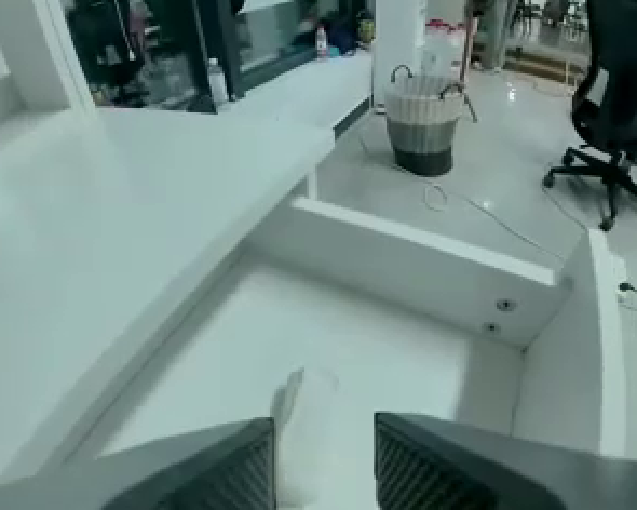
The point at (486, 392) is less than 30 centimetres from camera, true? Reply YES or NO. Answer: YES
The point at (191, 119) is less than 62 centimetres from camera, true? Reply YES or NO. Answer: YES
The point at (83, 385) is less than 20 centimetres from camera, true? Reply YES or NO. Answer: YES
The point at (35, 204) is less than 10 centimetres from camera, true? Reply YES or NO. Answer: NO
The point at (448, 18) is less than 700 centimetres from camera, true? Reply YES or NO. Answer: YES
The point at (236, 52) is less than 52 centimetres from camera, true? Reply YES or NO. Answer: NO
